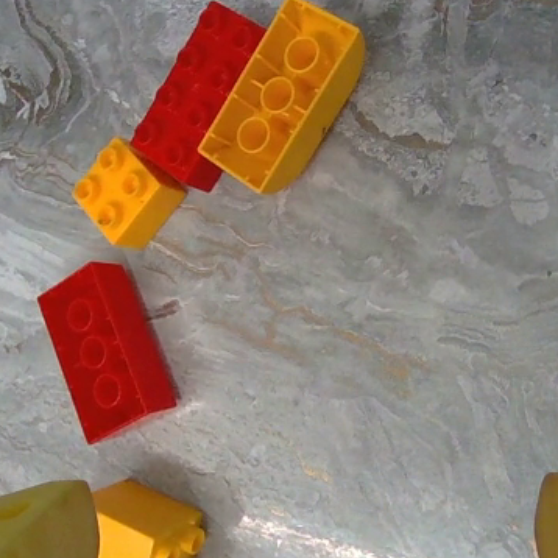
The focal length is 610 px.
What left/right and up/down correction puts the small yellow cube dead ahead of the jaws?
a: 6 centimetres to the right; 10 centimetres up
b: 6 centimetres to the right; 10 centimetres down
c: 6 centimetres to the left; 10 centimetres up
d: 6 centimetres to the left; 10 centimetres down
d
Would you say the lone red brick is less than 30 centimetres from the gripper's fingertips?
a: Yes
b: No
a
